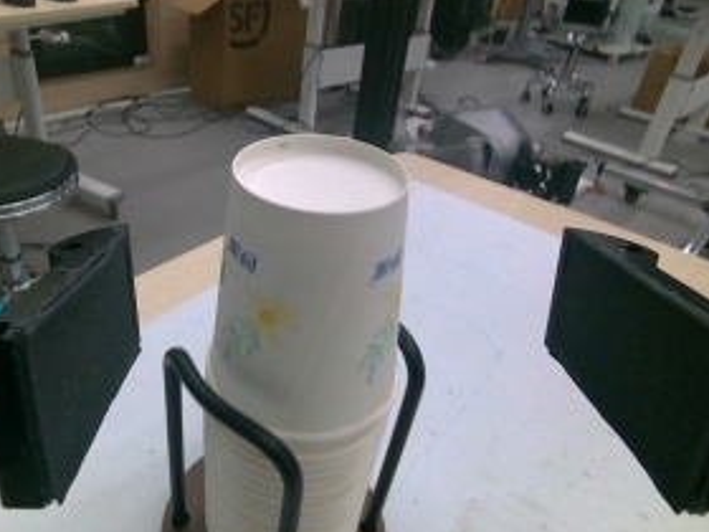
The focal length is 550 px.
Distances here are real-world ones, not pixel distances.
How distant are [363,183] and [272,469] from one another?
0.336ft

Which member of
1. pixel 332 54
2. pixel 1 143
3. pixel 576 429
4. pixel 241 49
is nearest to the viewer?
pixel 576 429

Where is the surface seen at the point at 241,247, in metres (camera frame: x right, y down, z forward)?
(-0.033, -0.005, 0.156)

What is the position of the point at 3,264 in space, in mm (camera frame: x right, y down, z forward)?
(-762, -2, 1115)

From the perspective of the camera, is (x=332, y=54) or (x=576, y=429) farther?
(x=332, y=54)

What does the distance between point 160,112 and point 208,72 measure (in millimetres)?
295

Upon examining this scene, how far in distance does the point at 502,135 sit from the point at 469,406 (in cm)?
178.0

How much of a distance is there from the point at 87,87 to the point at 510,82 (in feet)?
8.091

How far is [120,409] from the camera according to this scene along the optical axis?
31.8 cm

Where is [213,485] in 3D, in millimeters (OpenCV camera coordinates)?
(-58, 91, 224)

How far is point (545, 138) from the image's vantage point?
269.2cm

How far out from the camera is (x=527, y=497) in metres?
0.315

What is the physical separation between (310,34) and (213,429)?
218.2cm

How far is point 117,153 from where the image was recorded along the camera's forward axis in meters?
2.067

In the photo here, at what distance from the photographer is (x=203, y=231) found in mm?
1694

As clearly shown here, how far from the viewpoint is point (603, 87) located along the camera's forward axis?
144.24 inches

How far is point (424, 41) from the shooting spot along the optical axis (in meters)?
2.609

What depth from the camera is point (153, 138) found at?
2.229m

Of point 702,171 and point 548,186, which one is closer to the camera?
point 548,186

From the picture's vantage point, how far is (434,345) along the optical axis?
0.408m

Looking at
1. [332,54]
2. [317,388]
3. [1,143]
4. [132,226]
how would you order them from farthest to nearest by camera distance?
[332,54]
[132,226]
[1,143]
[317,388]

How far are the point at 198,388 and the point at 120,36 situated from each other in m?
2.736

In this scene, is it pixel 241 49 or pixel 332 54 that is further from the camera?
pixel 241 49
